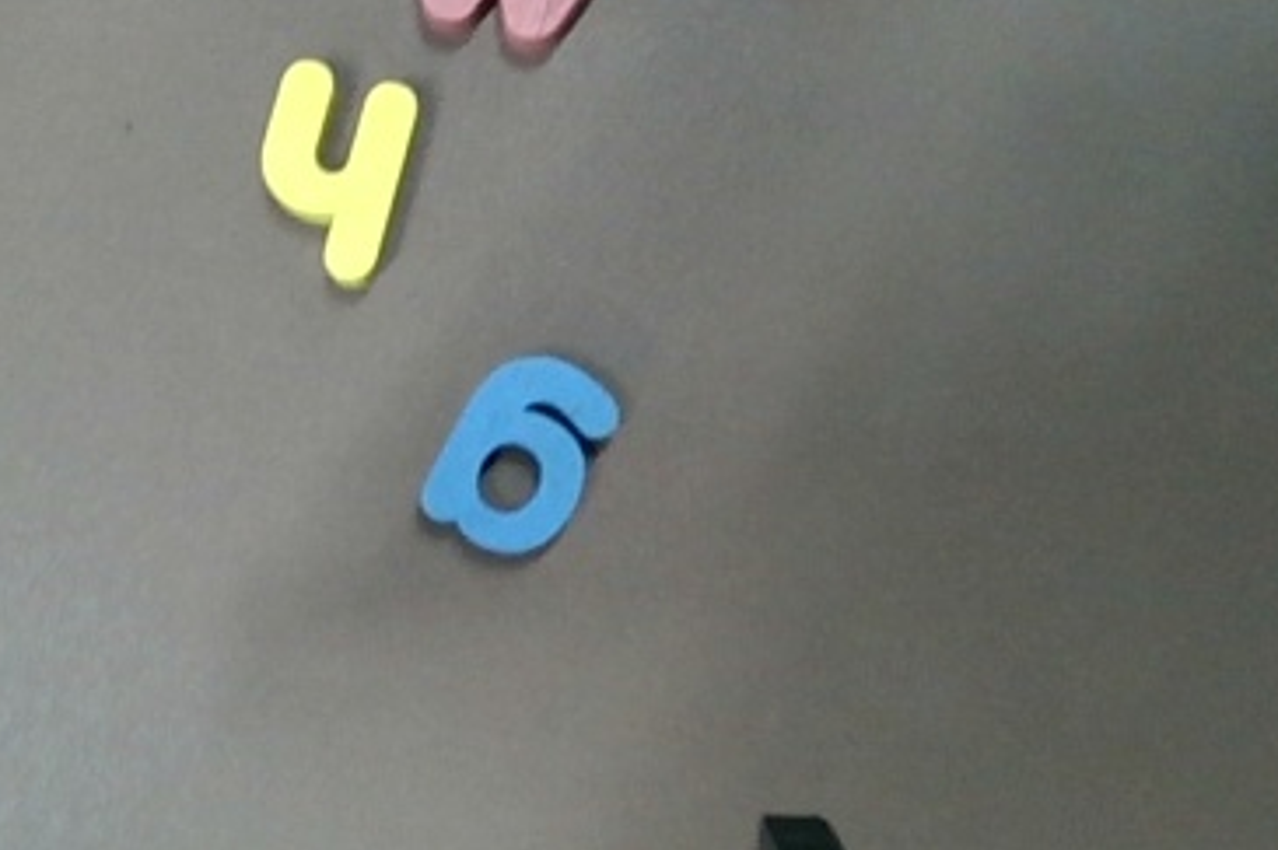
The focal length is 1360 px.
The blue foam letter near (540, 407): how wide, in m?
0.023 m
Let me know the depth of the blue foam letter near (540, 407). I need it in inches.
8.9 in
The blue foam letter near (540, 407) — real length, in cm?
3.4 cm
